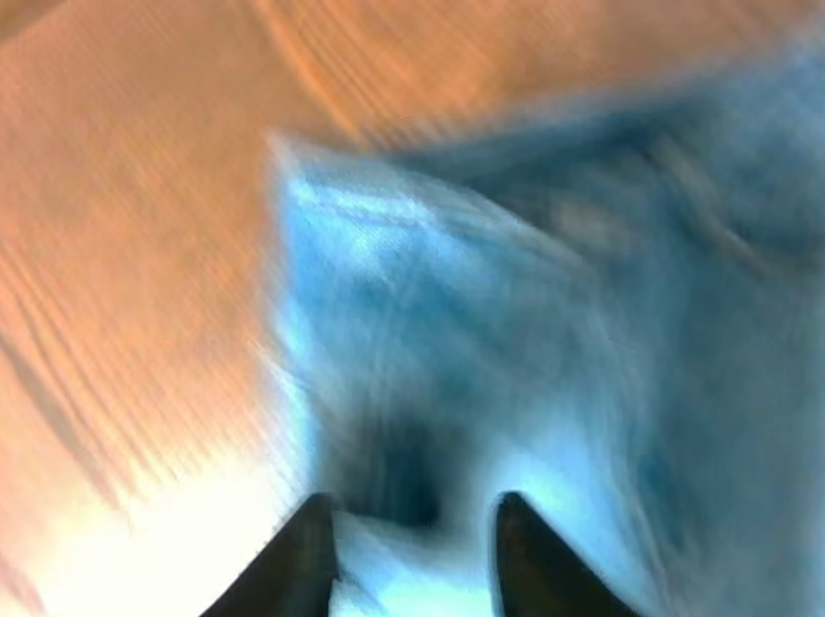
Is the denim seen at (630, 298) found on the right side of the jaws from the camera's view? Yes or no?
yes

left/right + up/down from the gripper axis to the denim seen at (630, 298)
right 10.1 centimetres, down 3.9 centimetres

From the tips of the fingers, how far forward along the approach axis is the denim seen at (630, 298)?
17.8 centimetres

